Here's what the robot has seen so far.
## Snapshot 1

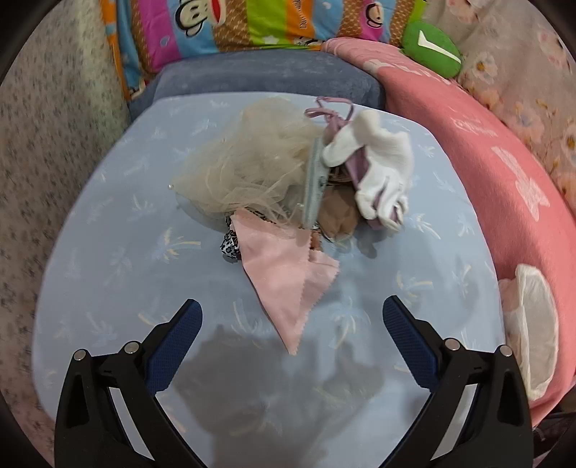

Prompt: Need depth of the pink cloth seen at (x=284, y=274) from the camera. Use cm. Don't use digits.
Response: Nineteen centimetres.

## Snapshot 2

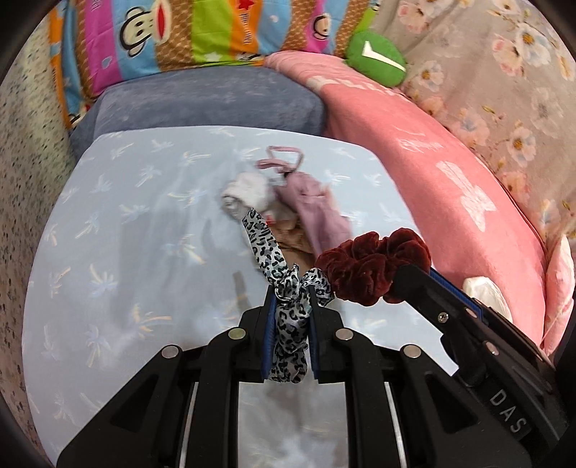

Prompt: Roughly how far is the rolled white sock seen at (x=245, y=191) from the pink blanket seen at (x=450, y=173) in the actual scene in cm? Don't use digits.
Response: Fifty-six centimetres.

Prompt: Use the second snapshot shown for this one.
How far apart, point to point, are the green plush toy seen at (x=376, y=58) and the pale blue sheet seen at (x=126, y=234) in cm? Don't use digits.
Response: One hundred twenty-seven centimetres.

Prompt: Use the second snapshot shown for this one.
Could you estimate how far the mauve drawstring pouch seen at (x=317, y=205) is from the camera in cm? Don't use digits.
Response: Twenty-two centimetres.

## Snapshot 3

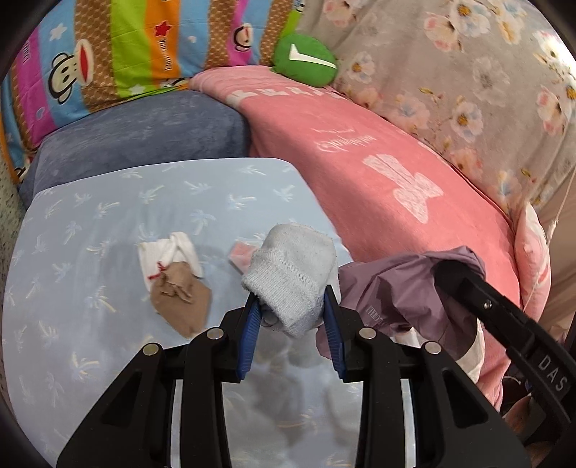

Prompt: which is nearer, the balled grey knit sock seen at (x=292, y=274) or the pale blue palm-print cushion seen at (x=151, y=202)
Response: The balled grey knit sock.

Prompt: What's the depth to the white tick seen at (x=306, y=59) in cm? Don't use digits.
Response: Eighty-seven centimetres.

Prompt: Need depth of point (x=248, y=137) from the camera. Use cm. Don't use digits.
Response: Seventy centimetres.

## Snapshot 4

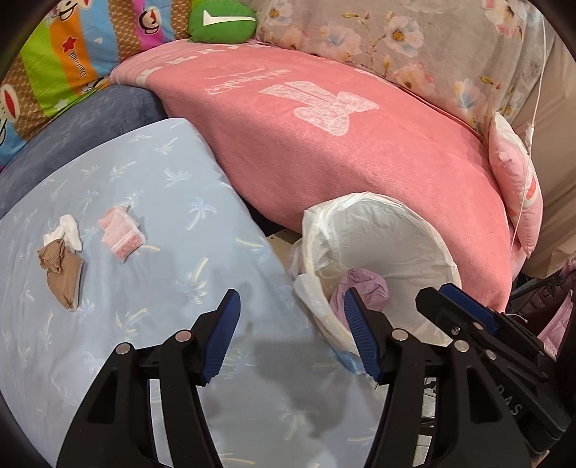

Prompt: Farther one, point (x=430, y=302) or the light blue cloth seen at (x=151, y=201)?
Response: The light blue cloth seen at (x=151, y=201).

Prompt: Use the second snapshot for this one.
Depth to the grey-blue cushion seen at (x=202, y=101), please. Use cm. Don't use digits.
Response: Forty-six centimetres.

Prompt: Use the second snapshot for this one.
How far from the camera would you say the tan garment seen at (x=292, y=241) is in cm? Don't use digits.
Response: Twenty-three centimetres.

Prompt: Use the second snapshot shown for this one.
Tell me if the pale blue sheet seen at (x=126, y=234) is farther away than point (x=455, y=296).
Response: Yep.

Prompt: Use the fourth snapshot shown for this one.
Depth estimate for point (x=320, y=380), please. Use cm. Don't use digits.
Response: Nineteen centimetres.

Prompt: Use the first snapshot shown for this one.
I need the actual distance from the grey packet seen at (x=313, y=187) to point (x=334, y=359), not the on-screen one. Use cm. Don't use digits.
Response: Fifteen centimetres.

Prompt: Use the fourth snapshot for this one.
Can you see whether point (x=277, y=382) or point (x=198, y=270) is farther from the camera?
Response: Point (x=198, y=270).

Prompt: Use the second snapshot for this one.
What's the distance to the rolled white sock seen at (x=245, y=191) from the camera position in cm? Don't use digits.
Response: Twenty-five centimetres.

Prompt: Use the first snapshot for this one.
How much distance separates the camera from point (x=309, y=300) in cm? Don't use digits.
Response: Nineteen centimetres.

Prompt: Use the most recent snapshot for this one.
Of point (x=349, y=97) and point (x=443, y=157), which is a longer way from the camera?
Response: Point (x=349, y=97).

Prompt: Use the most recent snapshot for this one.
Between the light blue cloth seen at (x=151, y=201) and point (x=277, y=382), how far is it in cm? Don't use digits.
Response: Twenty-eight centimetres.

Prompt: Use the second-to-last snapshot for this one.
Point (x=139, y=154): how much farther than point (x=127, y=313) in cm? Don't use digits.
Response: Twenty-three centimetres.

